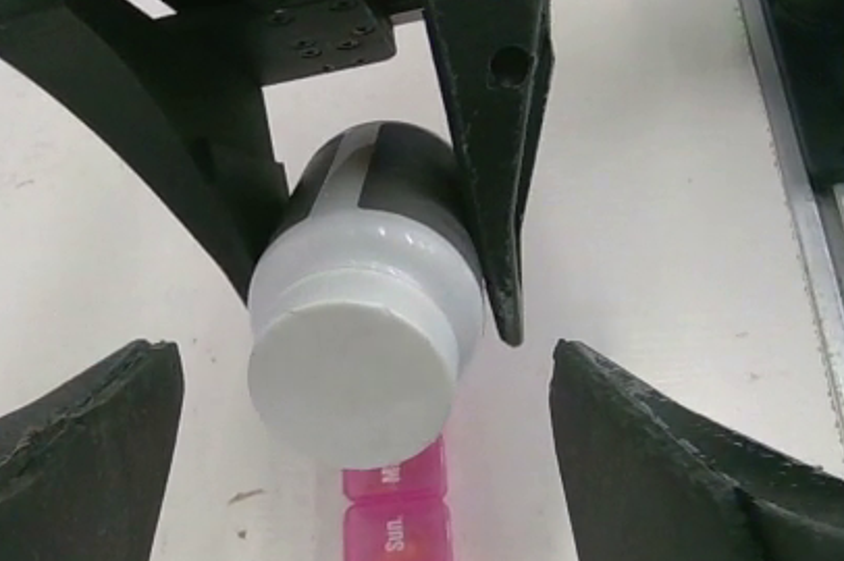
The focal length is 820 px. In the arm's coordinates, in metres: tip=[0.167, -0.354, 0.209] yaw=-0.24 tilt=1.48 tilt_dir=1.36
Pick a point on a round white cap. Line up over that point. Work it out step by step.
Round white cap: at (356, 358)
Spot straight below the gripper: (361, 362)
Error right in the picture ~ -0.001 m
Error up in the picture ~ 0.000 m
Picture right, in the arm's axes = (cos(yaw), sin(yaw)) = (cos(-0.24), sin(-0.24)) = (0.971, -0.238)
Picture up, in the arm's axes = (-sin(yaw), cos(yaw)) = (0.238, 0.971)
Move = error right * picture right + error up * picture up = -0.001 * (0.971, -0.238) + 0.000 * (0.238, 0.971) = (-0.001, 0.000) m
Target = tip + move = (0.167, -0.354) + (-0.001, 0.000) = (0.166, -0.354) m
Length of the move = sqrt((-0.001)**2 + 0.000**2) = 0.001 m
Lined up before the move (within 0.02 m)? 0.001 < 0.02, so yes
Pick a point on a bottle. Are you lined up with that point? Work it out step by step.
Bottle: at (366, 291)
Spot straight below the gripper: (361, 362)
Error right in the picture ~ 0.004 m
Error up in the picture ~ 0.009 m
Picture right, in the arm's axes = (cos(yaw), sin(yaw)) = (cos(-0.24), sin(-0.24)) = (0.971, -0.238)
Picture up, in the arm's axes = (-sin(yaw), cos(yaw)) = (0.238, 0.971)
Move = error right * picture right + error up * picture up = 0.004 * (0.971, -0.238) + 0.009 * (0.238, 0.971) = (0.006, 0.008) m
Target = tip + move = (0.167, -0.354) + (0.006, 0.008) = (0.173, -0.346) m
Length of the move = sqrt(0.006**2 + 0.008**2) = 0.010 m
Lined up (within 0.02 m)? 0.010 < 0.02, so yes
